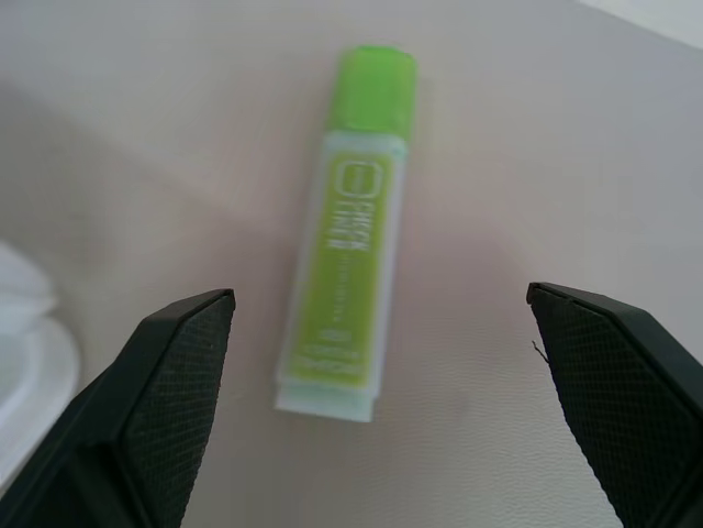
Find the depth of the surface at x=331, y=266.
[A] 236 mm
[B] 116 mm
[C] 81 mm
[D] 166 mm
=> B
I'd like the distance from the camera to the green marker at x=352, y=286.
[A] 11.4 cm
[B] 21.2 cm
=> A
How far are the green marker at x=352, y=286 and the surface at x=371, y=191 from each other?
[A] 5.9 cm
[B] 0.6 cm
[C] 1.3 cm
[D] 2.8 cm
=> D
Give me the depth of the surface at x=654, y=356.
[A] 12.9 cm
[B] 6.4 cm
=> B
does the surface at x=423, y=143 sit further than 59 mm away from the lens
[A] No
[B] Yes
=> B
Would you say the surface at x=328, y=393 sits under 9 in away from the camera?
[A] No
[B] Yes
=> B
